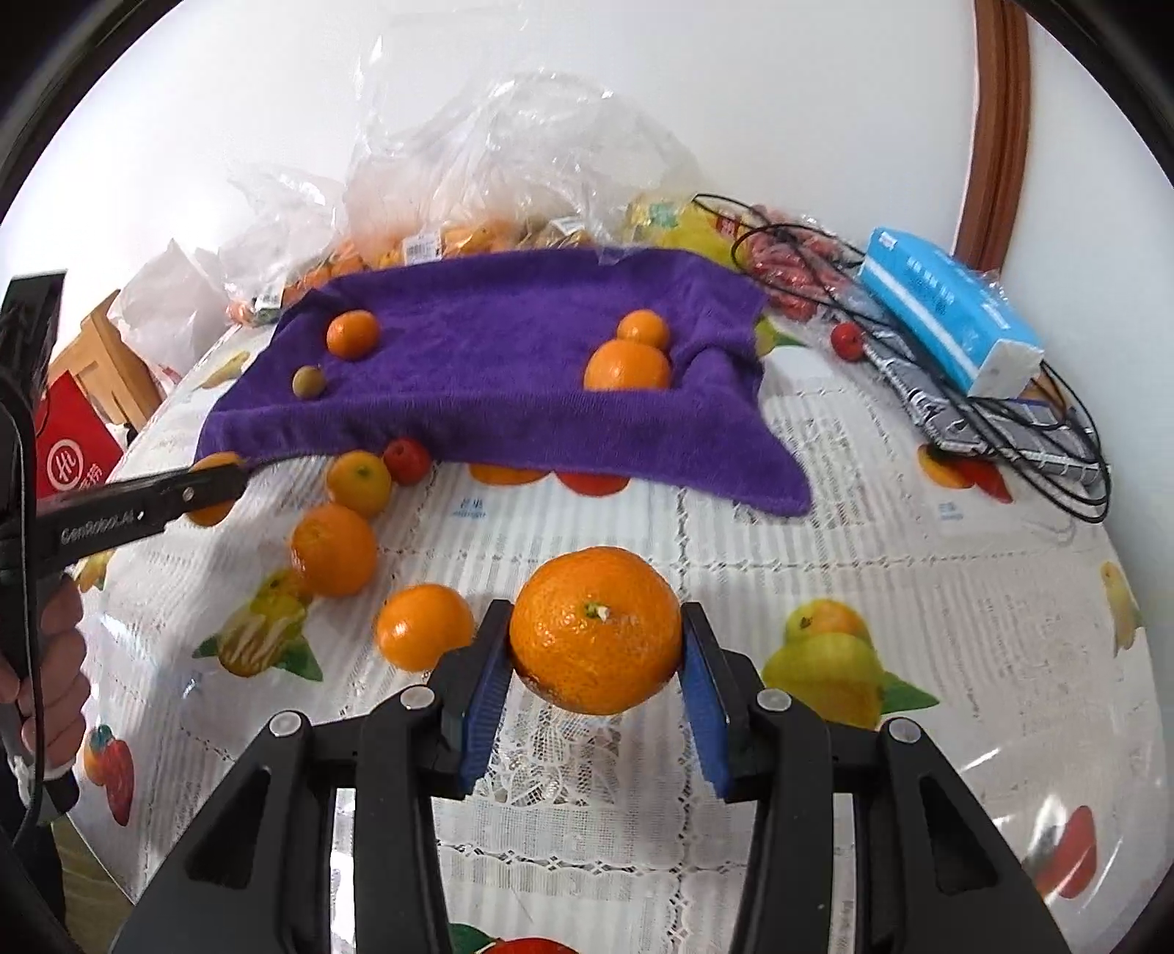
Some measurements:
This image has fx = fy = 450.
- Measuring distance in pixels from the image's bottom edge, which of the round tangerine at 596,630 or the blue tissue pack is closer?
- The round tangerine.
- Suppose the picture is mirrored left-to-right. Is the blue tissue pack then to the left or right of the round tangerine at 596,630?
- Left.
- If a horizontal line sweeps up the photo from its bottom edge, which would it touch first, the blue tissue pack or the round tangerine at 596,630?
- The round tangerine.
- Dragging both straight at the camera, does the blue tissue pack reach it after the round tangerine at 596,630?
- Yes.
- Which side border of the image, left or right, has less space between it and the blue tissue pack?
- Right.
